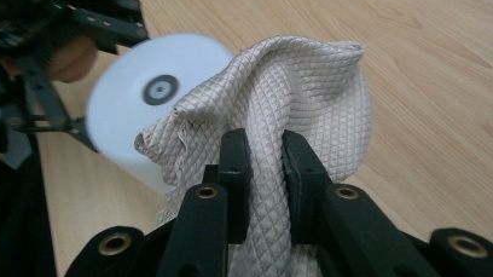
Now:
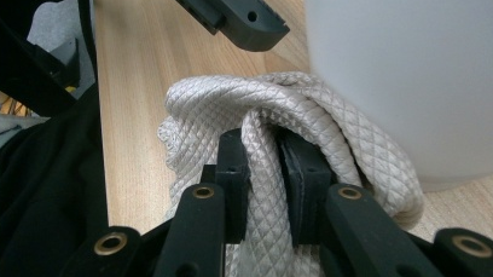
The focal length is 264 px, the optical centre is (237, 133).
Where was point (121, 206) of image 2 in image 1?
[65, 243]
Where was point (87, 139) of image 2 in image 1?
[32, 202]
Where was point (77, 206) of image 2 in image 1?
[27, 256]
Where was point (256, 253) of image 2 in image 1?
moved
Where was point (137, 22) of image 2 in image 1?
[70, 110]
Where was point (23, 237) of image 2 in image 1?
out of view
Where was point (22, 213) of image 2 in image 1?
out of view
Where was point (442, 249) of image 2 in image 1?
on the gripper
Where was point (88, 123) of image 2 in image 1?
[32, 189]
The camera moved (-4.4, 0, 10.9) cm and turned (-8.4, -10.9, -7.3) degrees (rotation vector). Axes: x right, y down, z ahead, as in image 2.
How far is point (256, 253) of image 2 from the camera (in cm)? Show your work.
Same point in image 1: it moved, so can't triangulate
Depth: about 7.2 cm
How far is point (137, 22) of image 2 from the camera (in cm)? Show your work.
Same point in image 1: (70, 110)
Lens distortion: small
Without the rotation = (70, 110) rotated by (8.4, 10.9, 7.3) degrees = (136, 57)
Parallax in y = 57 - 22 = 35 px
Pixels from centre = 57 - 133 = -76 px
Depth = (focal length * move down - pixels from centre * move ahead) / parallax = (264 * 0 - (-76) * 10.9) / 35 = (0 - (-828.4)) / 35 = 828.4 / 35 = 23.7 cm
